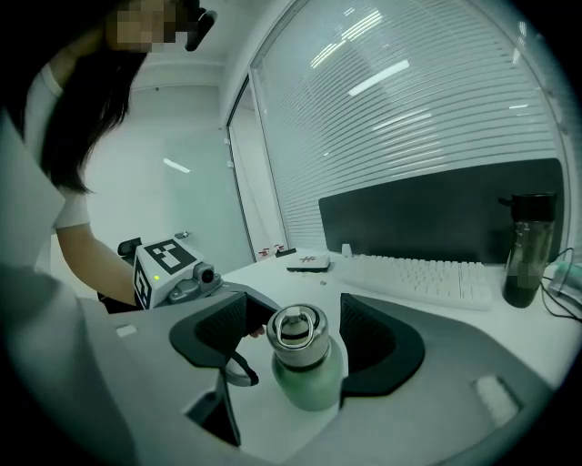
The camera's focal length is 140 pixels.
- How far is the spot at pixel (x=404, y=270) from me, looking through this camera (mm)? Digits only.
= 279
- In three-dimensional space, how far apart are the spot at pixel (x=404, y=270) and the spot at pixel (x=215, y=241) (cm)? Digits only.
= 169.1
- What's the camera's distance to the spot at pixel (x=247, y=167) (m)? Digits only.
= 1.658
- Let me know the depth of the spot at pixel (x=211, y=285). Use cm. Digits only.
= 15.8
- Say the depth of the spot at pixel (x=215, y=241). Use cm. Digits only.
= 149.4
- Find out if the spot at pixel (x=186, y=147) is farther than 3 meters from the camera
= no
